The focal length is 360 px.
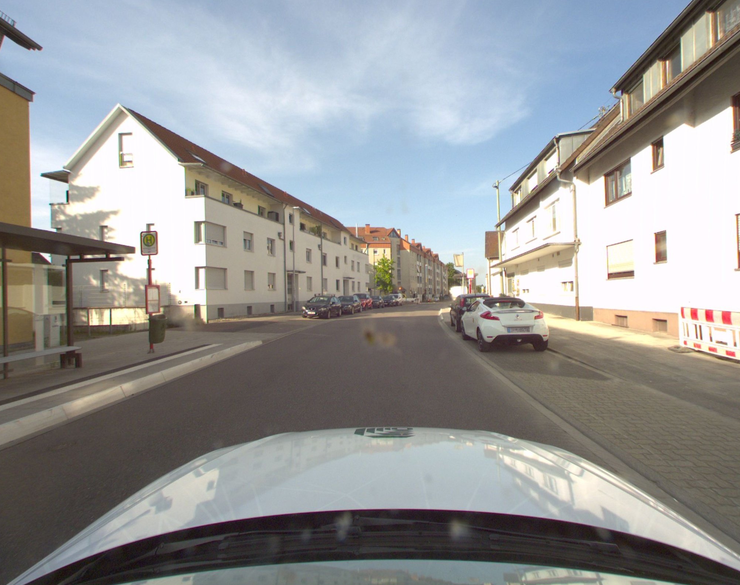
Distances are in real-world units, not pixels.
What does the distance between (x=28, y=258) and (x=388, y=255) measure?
67963mm

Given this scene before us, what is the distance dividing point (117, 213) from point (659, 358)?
27.2m

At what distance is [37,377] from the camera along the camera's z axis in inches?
263

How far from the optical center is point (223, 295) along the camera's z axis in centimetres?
2339

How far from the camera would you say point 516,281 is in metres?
23.6

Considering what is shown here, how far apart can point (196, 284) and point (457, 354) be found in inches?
727

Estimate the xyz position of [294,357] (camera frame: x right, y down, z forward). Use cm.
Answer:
(-182, 156, 873)

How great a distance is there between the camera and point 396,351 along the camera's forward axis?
9.19 meters

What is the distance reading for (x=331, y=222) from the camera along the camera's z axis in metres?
48.8

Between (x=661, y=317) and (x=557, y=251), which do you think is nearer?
(x=661, y=317)

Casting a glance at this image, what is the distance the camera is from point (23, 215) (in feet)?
35.7

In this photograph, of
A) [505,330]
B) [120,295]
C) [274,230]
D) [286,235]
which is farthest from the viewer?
[286,235]

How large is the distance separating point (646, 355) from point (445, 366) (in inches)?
175

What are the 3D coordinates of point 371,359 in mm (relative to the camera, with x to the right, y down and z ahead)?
(41, 1518, 8265)

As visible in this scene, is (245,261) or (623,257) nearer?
(623,257)

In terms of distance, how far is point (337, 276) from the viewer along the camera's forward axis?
1679 inches

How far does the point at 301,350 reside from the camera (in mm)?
9934

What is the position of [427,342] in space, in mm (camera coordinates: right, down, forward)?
(1780, 1516, 10895)

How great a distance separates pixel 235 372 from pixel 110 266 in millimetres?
20581

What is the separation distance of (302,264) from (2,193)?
2402 centimetres

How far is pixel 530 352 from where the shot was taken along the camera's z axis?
8.78 meters

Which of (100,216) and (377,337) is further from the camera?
(100,216)

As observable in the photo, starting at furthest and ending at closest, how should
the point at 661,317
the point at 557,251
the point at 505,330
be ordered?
the point at 557,251, the point at 661,317, the point at 505,330
